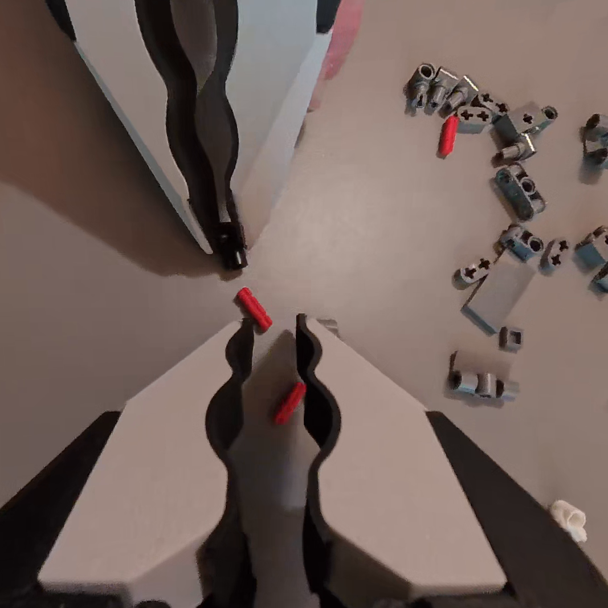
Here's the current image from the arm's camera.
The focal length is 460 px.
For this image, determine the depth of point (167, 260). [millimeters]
155 mm
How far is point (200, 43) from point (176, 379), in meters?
0.14 m
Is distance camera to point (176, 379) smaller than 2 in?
no
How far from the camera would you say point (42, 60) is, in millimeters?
162 mm
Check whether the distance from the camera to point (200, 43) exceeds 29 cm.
no
